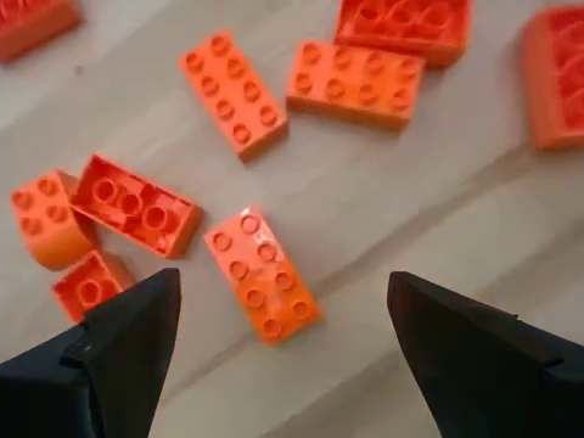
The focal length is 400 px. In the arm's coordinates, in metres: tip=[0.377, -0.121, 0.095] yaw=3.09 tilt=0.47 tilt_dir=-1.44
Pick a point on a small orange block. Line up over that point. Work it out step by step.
Small orange block: pixel (280, 304)
Where the gripper would land: (284, 280)
Gap right in the image ≈ -0.002 m
Gap up in the image ≈ -0.011 m
Image right, in the arm's axes = (cos(yaw), sin(yaw)) = (cos(3.09), sin(3.09)) = (-0.999, 0.052)
Image up, in the arm's axes = (-sin(yaw), cos(yaw)) = (-0.052, -0.999)
Move = gap right * image right + gap up * image up = -0.002 * (-0.999, 0.052) + (-0.011) * (-0.052, -0.999) = (0.003, 0.011) m
Target = tip + move = (0.377, -0.121) + (0.003, 0.011) = (0.380, -0.110) m
Distance to move = sqrt(0.003^2 + 0.011^2) = 0.011 m
Lined up before moving (within 0.02 m)? 0.011 < 0.02, so yes
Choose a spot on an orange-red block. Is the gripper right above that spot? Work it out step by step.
Orange-red block: pixel (9, 26)
Where the gripper would land: (284, 280)
Gap right in the image ≈ -0.160 m
Gap up in the image ≈ 0.149 m
Image right, in the arm's axes = (cos(yaw), sin(yaw)) = (cos(3.09), sin(3.09)) = (-0.999, 0.052)
Image up, in the arm's axes = (-sin(yaw), cos(yaw)) = (-0.052, -0.999)
Move = gap right * image right + gap up * image up = -0.160 * (-0.999, 0.052) + 0.149 * (-0.052, -0.999) = (0.152, -0.157) m
Target = tip + move = (0.377, -0.121) + (0.152, -0.157) = (0.529, -0.278) m
Distance to move = sqrt(0.152^2 + (-0.157)^2) = 0.219 m
Lined up (within 0.02 m)? 0.219 >= 0.02, so no
